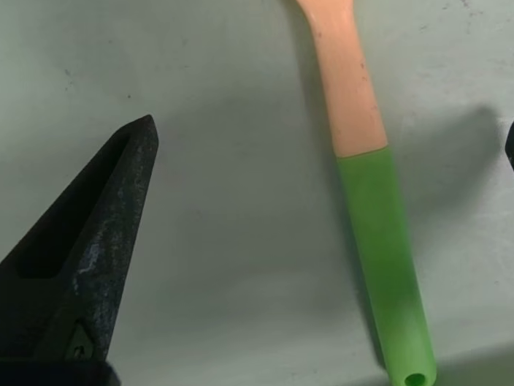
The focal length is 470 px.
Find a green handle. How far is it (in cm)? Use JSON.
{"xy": [369, 172], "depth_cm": 12.2}
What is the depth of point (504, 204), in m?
0.137
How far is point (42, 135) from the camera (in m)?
0.134
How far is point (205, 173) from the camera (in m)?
0.136
